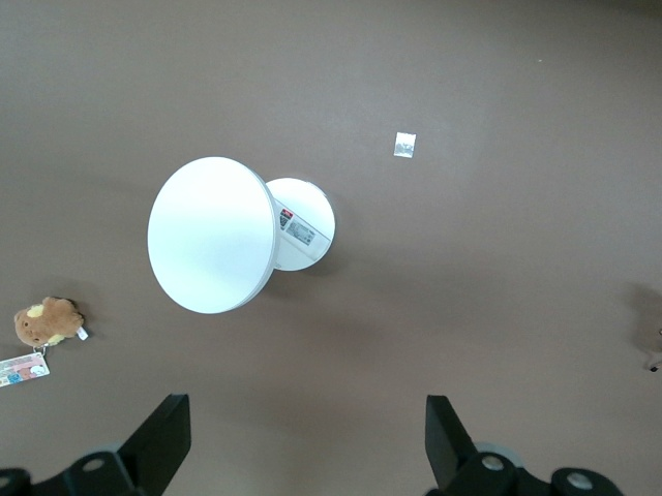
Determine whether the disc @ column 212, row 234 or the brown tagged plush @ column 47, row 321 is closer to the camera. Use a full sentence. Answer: For the disc @ column 212, row 234 versus the brown tagged plush @ column 47, row 321, closer to the camera is the disc.
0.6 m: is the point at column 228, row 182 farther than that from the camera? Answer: nope
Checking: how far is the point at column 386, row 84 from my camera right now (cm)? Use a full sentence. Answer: Measured from the camera, the point at column 386, row 84 is 50.3 cm away.
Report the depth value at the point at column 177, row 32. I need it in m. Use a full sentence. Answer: From where the picture was taken, the point at column 177, row 32 is about 0.498 m away.
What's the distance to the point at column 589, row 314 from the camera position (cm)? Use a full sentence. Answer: Looking through the camera, the point at column 589, row 314 is about 55.1 cm away.
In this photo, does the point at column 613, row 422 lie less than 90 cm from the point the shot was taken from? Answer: yep
